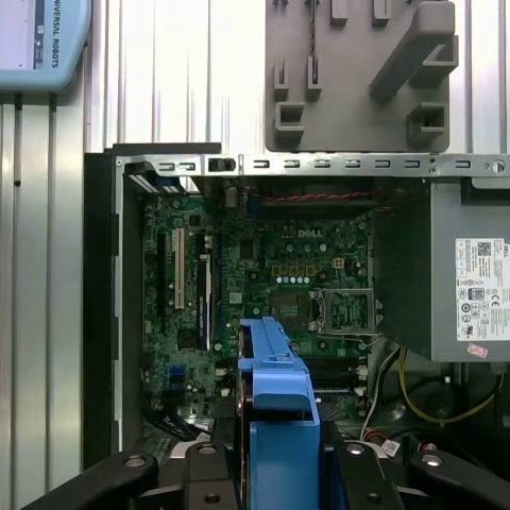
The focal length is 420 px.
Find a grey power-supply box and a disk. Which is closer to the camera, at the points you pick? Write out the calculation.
Grey power-supply box: pixel (477, 276), depth ≈ 31.8 cm
Disk: pixel (281, 404), depth ≈ 12.9 cm
Depths: 12.9 < 31.8
Closer: disk
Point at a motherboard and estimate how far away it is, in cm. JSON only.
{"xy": [259, 267], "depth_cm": 45.9}
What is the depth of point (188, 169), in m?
0.304
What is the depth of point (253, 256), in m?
0.459
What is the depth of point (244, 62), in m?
0.484
